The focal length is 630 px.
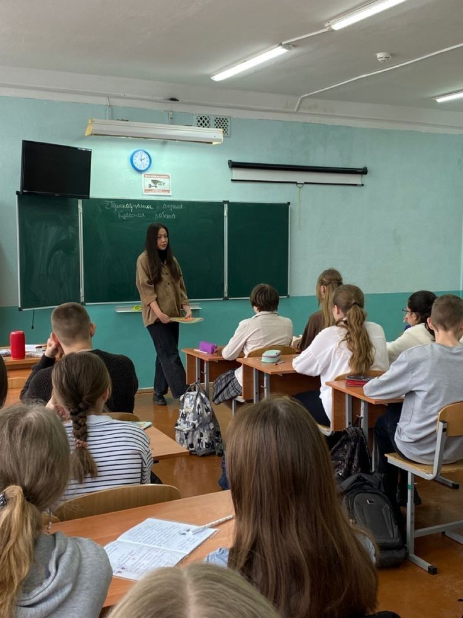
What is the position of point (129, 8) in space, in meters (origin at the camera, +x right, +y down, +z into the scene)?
(-0.71, -2.09, 4.41)

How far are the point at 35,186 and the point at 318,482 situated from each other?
5.06 meters

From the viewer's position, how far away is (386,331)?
8.12 meters

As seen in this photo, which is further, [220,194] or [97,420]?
[220,194]

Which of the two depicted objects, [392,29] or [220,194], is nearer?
[392,29]

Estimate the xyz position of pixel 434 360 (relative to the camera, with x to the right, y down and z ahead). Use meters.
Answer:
(0.98, 0.25, 3.04)

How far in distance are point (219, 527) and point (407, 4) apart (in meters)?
3.88

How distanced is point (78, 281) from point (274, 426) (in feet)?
17.3

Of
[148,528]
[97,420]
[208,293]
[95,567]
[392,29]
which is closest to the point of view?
[95,567]

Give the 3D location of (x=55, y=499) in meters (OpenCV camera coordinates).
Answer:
(-0.38, 0.41, 1.38)

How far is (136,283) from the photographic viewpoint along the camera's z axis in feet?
20.6

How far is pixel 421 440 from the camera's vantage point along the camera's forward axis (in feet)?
10.1

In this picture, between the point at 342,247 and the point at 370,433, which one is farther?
the point at 342,247

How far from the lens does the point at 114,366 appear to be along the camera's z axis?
3230 mm

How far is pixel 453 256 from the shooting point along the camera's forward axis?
8352 mm

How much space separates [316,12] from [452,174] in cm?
435

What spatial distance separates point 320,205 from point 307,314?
4.28 ft

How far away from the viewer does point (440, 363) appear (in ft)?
9.97

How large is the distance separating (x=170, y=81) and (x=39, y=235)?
213 cm

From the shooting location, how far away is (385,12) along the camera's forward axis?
14.8 ft

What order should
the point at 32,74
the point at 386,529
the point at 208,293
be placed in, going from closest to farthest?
the point at 386,529, the point at 32,74, the point at 208,293

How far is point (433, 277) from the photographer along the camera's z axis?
8.25 meters

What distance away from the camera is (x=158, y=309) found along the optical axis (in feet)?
19.5
